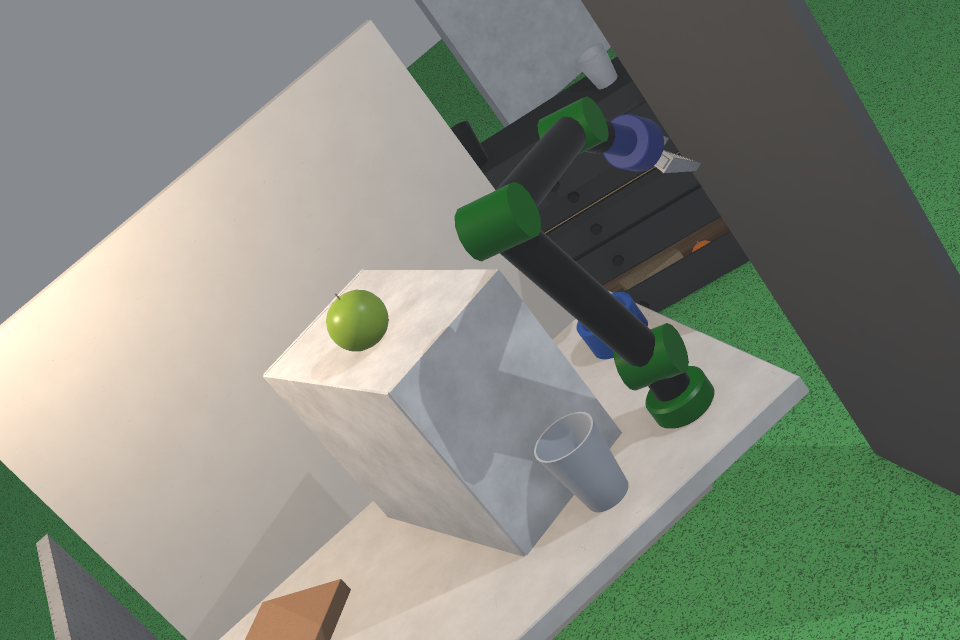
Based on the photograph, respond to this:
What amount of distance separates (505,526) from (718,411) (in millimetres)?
304

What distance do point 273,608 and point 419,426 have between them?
1.585ft

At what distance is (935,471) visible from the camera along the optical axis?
223.0 cm

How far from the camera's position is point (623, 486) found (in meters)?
1.683

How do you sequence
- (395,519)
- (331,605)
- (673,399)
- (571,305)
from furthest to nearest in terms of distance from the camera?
(395,519)
(331,605)
(673,399)
(571,305)

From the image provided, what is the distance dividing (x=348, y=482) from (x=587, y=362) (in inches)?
21.82

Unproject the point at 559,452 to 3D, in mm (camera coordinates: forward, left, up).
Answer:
(1707, -100, -167)

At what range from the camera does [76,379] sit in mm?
2112

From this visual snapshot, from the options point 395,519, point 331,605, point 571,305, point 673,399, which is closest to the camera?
point 571,305

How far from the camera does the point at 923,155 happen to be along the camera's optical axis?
307.9cm

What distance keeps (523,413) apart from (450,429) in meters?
0.111

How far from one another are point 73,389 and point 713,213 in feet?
5.382

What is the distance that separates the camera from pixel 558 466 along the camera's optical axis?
1.639 meters

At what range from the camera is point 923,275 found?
5.716 feet

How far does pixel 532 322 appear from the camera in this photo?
170.6 cm

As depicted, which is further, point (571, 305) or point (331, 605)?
point (331, 605)

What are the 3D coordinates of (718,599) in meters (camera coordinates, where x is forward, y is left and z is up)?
(2.370, -0.418, -0.490)

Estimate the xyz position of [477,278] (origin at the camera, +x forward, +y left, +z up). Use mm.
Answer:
(1692, 3, 52)

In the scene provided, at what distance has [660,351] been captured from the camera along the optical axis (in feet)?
5.495

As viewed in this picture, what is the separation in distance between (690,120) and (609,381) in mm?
412

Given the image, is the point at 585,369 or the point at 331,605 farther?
the point at 585,369

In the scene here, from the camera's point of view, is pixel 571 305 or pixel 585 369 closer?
pixel 571 305

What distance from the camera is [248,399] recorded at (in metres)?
2.224
